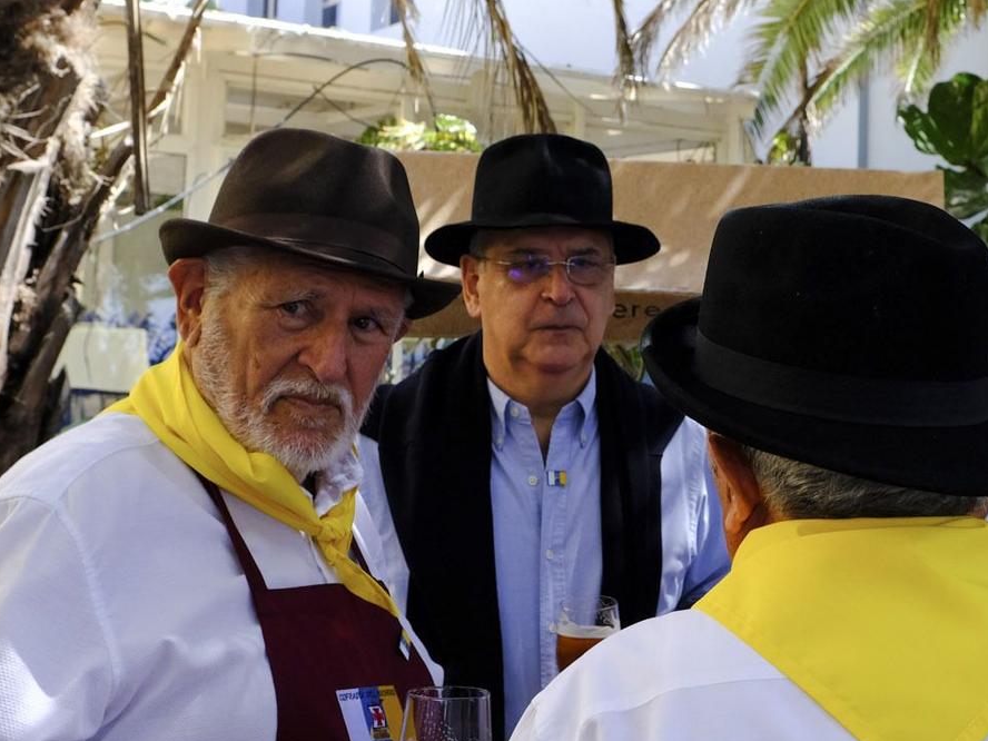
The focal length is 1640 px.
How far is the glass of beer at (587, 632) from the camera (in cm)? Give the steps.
Opposite edges: (555, 647), (617, 602)
Real span ≈ 14.7 cm
Span in the image = sqrt((617 - 555)^2 + (647 - 602)^2) = 77 px
Depth = focal length * real span / span in the image = 1640 * 14.7 / 77 = 313.1 cm
